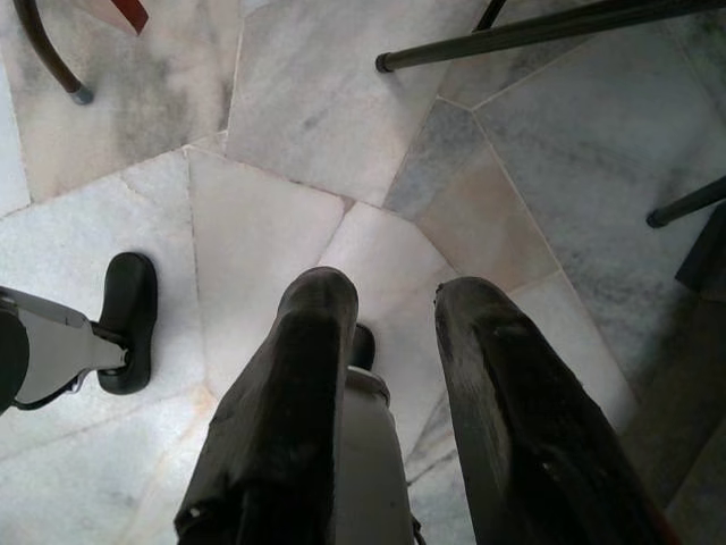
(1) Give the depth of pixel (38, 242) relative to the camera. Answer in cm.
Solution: About 64.9 centimeters
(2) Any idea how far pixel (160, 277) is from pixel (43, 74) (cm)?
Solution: About 32.6 centimeters
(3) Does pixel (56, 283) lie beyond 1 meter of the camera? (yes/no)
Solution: No
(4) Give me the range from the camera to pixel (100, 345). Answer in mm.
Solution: About 517 millimeters
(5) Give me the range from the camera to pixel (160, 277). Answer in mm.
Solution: About 648 millimeters
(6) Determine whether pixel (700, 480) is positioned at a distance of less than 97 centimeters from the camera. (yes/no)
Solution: Yes
